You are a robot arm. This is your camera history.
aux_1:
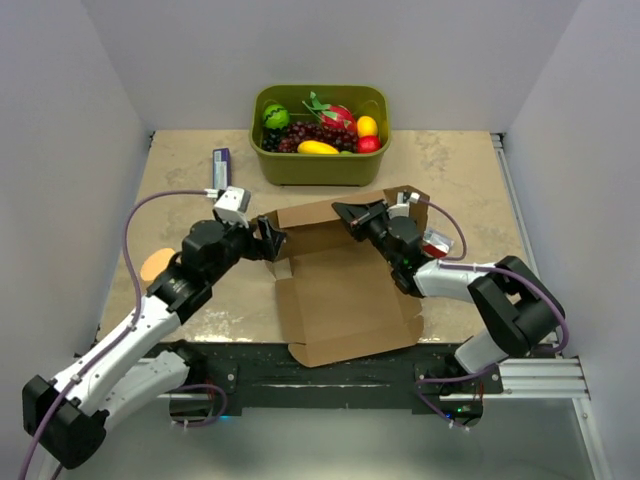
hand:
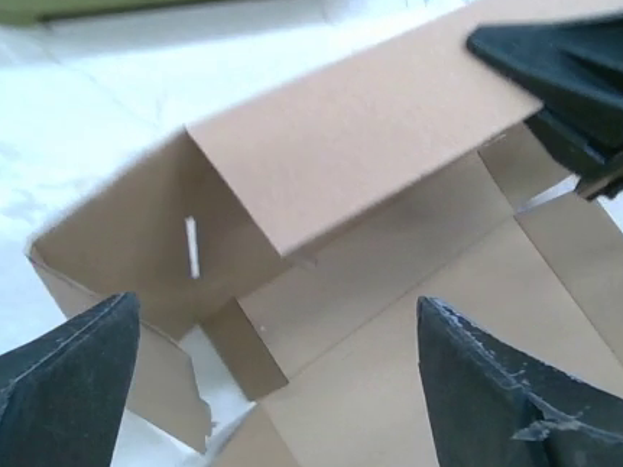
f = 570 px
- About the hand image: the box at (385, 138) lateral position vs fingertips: Right 3.8 centimetres.
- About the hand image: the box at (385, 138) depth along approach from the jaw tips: 8.2 centimetres.
